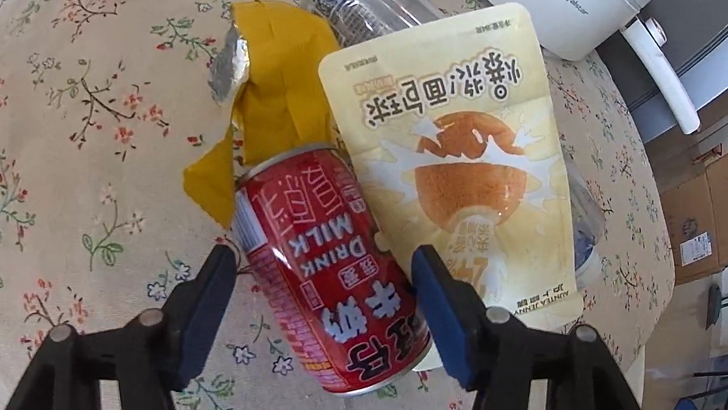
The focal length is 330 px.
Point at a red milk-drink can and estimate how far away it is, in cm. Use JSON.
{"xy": [341, 296], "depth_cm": 9.5}
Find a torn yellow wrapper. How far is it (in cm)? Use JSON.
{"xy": [281, 109], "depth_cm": 14.7}
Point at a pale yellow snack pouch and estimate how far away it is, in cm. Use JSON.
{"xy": [442, 109], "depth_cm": 12.5}
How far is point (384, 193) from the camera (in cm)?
12.6
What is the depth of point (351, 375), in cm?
9.0
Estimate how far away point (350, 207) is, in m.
0.11
